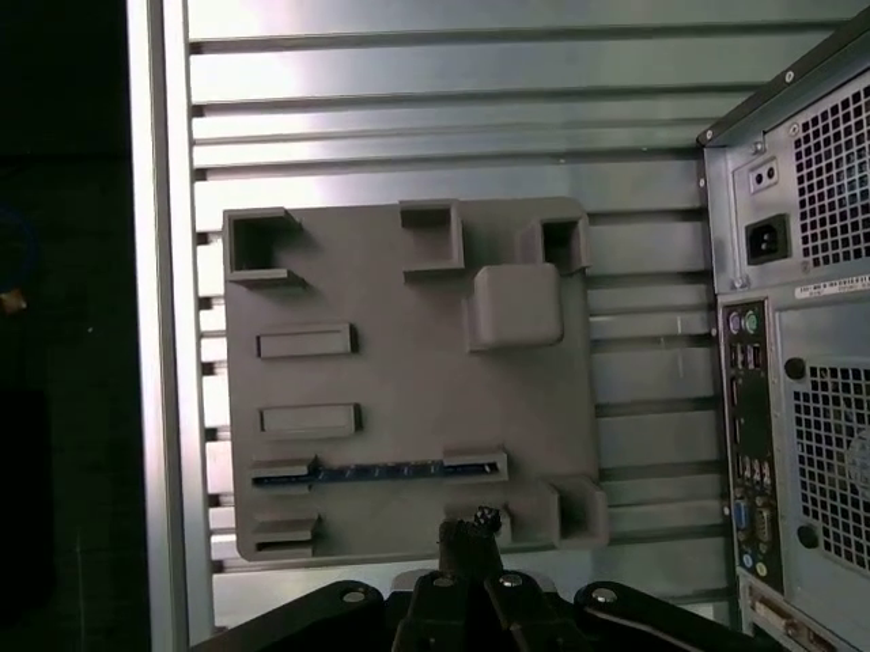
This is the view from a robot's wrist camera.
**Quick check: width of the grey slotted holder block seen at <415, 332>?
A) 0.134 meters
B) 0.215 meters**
B

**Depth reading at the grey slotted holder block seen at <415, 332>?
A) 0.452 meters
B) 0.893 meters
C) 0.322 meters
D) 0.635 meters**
C

